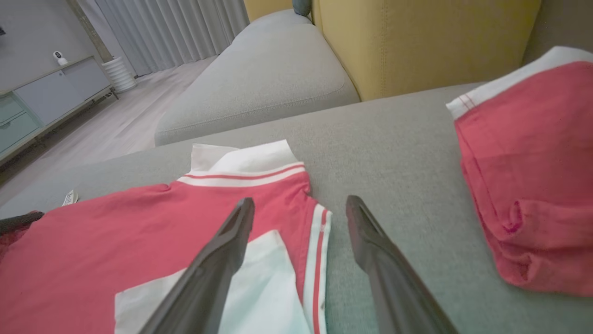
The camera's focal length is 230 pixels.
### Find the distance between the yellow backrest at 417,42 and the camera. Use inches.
16.0 inches

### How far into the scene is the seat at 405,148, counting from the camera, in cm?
24.4 centimeters

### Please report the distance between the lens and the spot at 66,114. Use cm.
200.0 centimeters

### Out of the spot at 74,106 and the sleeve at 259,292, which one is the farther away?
The spot at 74,106

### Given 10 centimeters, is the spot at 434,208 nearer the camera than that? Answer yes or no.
No

